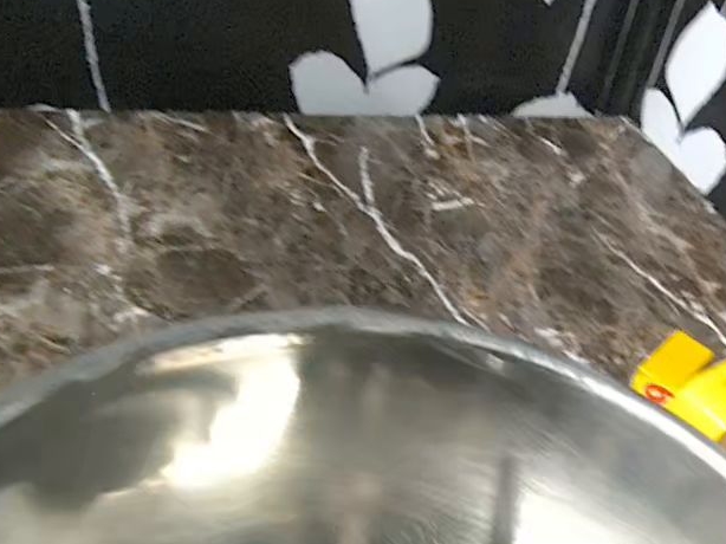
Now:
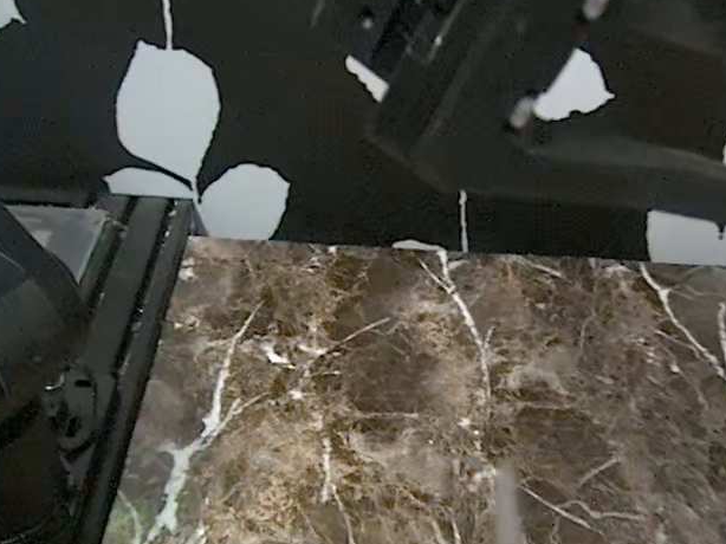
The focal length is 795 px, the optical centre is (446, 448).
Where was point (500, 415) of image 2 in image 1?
[142, 260]
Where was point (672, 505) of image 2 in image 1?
hidden
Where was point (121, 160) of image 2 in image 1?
out of view
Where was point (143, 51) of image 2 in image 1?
out of view
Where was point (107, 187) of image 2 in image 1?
out of view
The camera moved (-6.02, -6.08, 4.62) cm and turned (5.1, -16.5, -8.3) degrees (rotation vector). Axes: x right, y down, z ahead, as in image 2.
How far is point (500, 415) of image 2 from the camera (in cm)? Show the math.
Same point in image 1: (142, 260)
Lens distortion: small, but non-square pixels can throw off triangulation
Depth by eye ~ 49.6 cm
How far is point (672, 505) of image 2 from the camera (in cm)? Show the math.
Same point in image 1: hidden, so can't triangulate
Depth by eye ~ 46.1 cm
